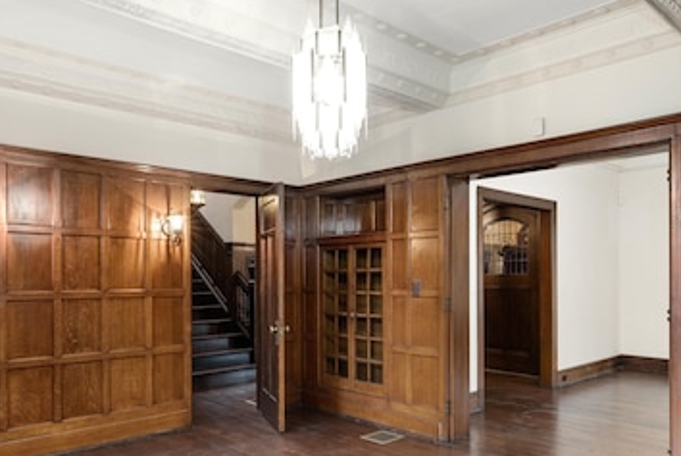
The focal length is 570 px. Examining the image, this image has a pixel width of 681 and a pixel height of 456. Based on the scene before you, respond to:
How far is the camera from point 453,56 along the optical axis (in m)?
4.86

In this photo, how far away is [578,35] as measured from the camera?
14.3ft

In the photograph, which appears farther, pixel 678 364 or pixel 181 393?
pixel 181 393

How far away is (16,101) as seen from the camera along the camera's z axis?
176 inches

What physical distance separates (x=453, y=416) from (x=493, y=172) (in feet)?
7.03

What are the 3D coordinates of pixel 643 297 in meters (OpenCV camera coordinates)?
(4.38, 1.04, 8.55)

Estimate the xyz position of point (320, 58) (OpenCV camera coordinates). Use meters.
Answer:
(-0.11, -0.83, 2.90)

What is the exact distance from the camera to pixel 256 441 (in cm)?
486

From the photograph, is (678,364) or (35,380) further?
(35,380)

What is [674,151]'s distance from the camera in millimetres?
3841

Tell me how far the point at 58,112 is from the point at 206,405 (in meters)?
3.46

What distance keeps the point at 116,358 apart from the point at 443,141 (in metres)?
3.52

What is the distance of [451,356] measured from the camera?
197 inches

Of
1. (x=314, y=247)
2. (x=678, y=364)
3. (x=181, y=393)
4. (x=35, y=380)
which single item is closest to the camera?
(x=678, y=364)

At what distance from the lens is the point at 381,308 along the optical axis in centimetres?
563

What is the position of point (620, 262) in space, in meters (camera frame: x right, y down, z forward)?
(4.17, 0.56, 8.84)

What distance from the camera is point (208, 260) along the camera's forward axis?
953 cm

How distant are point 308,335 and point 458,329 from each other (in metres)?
1.88

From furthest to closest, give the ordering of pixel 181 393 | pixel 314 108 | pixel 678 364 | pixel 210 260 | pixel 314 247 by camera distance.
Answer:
pixel 210 260, pixel 314 247, pixel 181 393, pixel 678 364, pixel 314 108

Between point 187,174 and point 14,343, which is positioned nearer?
point 14,343

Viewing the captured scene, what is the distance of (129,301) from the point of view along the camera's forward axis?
16.5 ft

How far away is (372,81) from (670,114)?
2020 millimetres

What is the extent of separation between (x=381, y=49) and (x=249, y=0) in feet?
3.99
